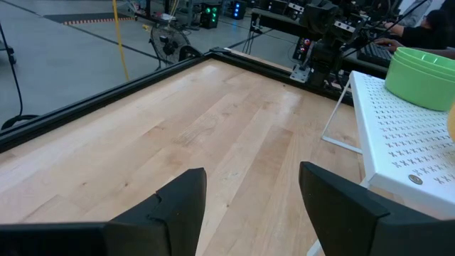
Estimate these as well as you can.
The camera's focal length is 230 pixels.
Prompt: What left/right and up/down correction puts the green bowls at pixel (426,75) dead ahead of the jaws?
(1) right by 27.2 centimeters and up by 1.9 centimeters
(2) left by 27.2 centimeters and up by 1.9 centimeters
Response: 1

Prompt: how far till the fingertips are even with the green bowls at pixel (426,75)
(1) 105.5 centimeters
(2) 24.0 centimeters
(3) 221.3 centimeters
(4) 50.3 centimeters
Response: 2

